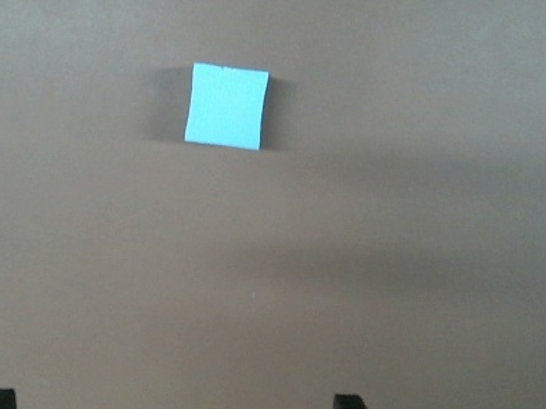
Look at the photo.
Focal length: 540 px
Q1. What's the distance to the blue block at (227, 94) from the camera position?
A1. 41.9 cm.

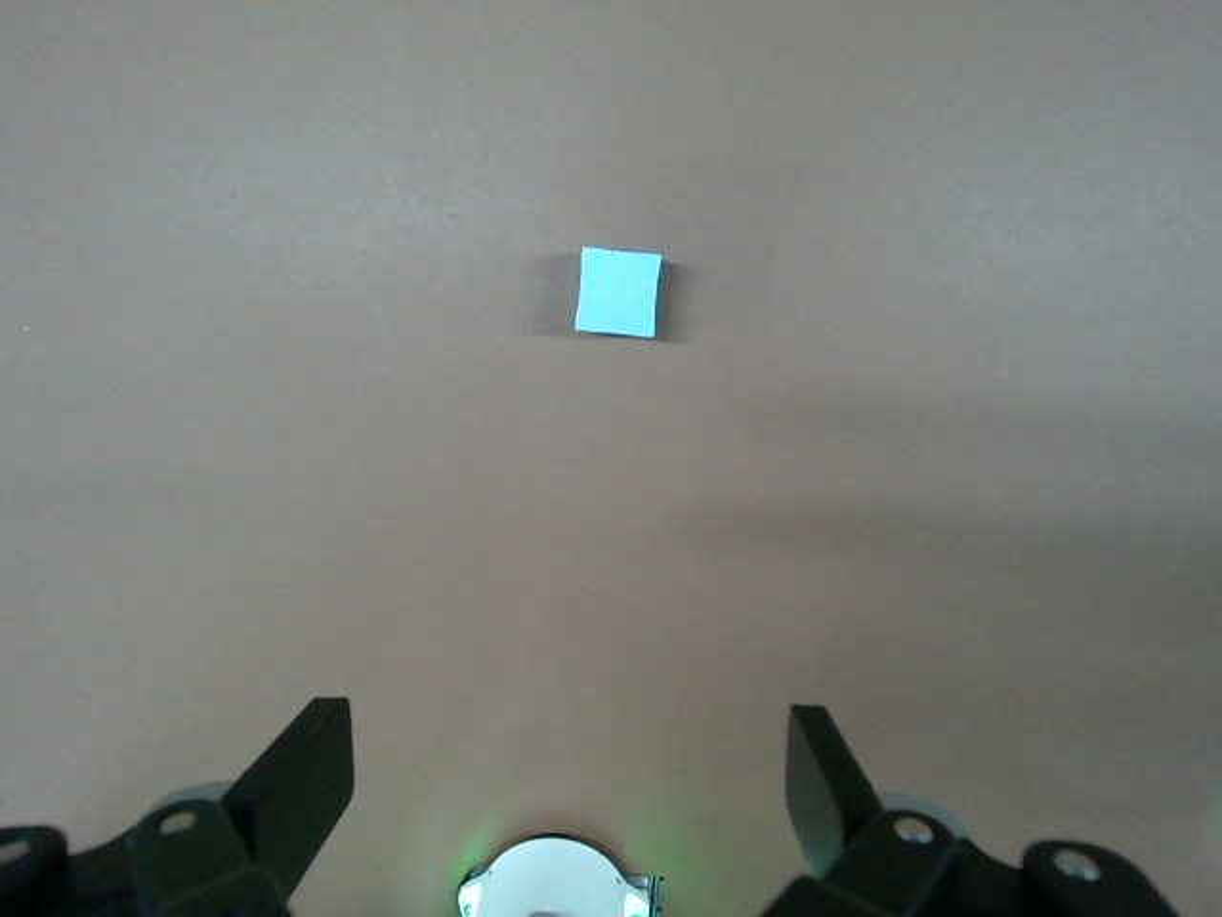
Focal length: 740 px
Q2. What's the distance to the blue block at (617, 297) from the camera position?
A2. 55.0 cm.

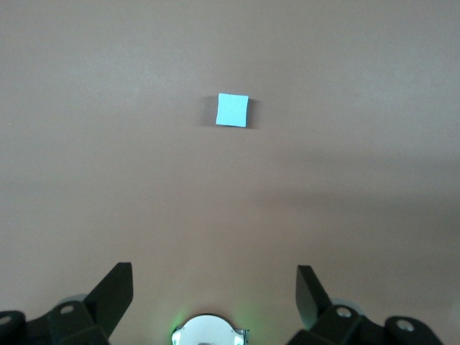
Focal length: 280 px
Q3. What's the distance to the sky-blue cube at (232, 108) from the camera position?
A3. 55.2 cm.

